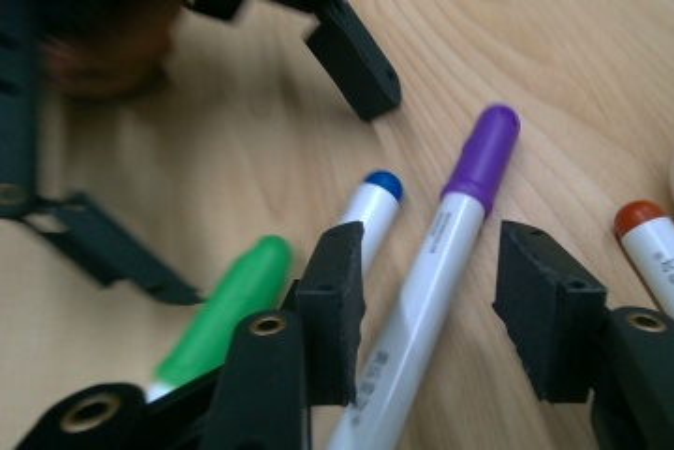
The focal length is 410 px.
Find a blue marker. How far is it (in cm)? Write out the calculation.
Location: (375, 192)
Endpoints: (347, 207), (389, 228)
Apparent size = √((389 - 347)² + (228 - 207)²) = 47 px
True size ≈ 1.4 cm
Depth = focal length × true size / apparent size = 410 × 1.4 / 47 = 12.2 cm
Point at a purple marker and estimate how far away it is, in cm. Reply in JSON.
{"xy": [478, 160], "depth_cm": 13.3}
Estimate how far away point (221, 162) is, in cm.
15.3
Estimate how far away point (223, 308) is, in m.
0.106
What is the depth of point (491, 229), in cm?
13.7
